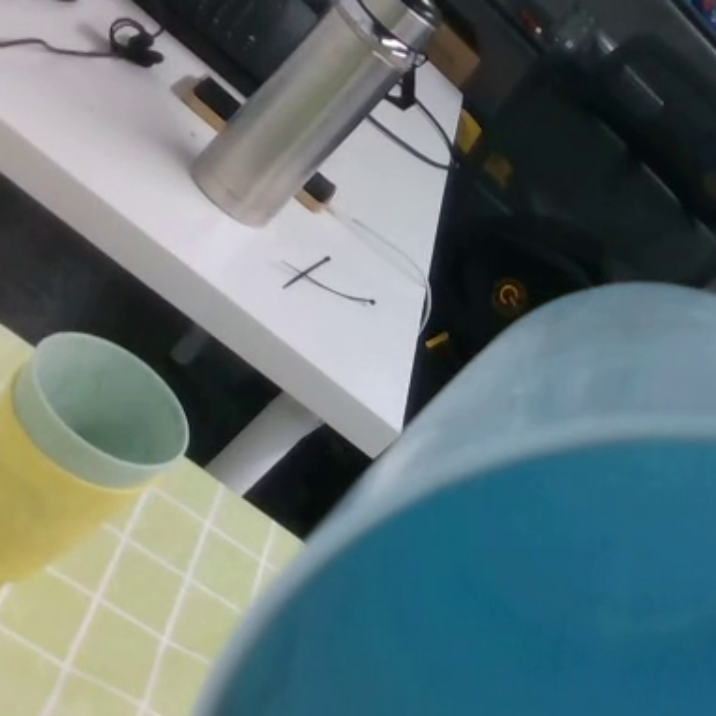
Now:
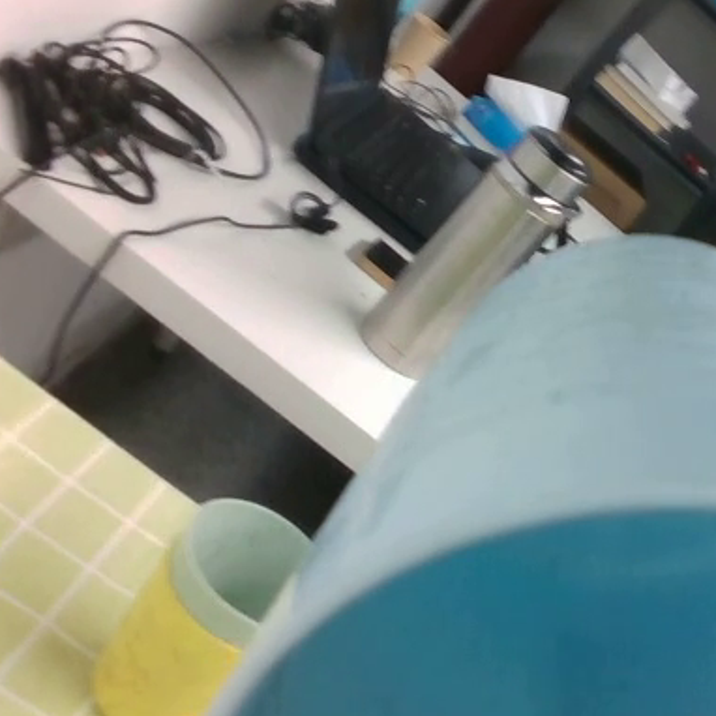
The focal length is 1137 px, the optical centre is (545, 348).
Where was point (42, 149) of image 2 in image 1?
out of view
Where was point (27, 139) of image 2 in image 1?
out of view
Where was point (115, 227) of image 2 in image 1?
out of view
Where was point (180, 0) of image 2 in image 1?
out of view
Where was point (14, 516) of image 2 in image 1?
out of view
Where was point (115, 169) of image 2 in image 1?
out of view
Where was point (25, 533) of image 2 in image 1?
out of view
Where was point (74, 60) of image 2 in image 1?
out of view
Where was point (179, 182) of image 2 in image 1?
out of view
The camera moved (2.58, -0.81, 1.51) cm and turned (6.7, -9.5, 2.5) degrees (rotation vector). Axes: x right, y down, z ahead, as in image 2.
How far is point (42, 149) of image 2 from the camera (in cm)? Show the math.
In image 1: out of view, so can't triangulate
Depth by eye ≈ 99.4 cm
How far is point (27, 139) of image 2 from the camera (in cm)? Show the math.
In image 1: out of view, so can't triangulate
Depth by eye ≈ 99.3 cm
